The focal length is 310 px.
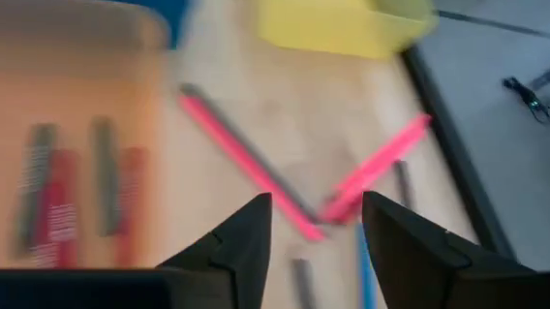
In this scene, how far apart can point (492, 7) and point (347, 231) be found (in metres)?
3.146

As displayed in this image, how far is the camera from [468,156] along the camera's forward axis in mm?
325

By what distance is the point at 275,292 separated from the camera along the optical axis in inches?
8.80

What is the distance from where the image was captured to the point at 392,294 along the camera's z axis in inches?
3.24

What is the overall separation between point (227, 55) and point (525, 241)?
1816mm

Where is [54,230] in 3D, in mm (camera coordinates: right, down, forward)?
(-135, 46, 197)

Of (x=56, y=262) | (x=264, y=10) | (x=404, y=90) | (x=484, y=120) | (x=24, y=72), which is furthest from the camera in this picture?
(x=484, y=120)

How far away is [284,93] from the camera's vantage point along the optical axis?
1.006 feet

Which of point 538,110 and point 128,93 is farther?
point 538,110

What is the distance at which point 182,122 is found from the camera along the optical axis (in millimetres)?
259

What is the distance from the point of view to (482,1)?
8.266ft

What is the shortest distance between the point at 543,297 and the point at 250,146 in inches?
9.37

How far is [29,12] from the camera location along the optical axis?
0.219m

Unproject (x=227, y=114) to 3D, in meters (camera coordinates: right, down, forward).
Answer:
(-0.042, -0.035, 0.276)

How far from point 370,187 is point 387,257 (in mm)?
213

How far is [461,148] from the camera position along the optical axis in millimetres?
327

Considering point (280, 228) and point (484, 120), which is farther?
point (484, 120)

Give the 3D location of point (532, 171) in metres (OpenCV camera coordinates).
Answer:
(1.484, 0.101, 1.740)

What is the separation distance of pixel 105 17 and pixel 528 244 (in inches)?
75.89

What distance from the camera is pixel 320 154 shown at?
0.944 ft

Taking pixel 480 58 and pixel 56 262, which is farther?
pixel 480 58

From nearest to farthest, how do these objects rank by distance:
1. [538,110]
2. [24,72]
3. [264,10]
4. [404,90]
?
[24,72], [264,10], [404,90], [538,110]

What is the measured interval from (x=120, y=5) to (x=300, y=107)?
16.9 cm
